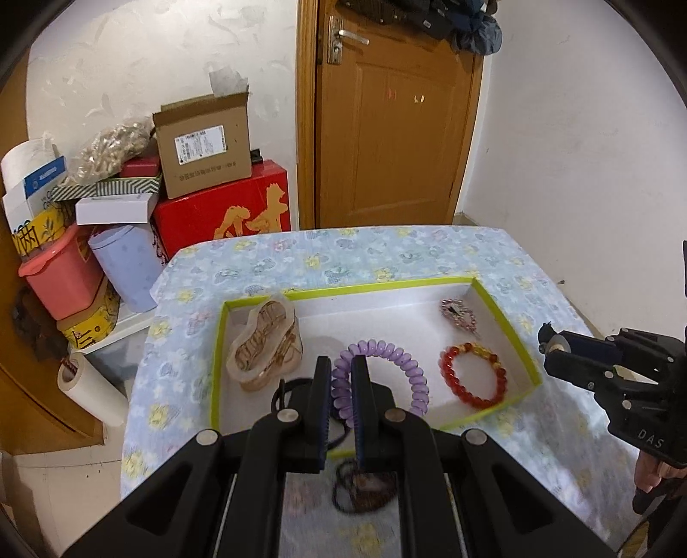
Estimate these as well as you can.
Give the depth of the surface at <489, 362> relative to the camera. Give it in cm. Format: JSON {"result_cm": 23.1}
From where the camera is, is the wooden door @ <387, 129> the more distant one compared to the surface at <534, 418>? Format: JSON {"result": true}
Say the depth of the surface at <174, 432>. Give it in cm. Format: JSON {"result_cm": 17.0}
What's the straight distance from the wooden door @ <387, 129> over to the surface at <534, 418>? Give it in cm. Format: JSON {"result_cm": 101.2}
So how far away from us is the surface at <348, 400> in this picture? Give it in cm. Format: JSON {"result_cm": 11.3}
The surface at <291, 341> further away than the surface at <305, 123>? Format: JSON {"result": false}
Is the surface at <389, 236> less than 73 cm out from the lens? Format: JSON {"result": true}
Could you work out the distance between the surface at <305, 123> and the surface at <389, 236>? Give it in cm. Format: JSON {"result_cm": 61.7}
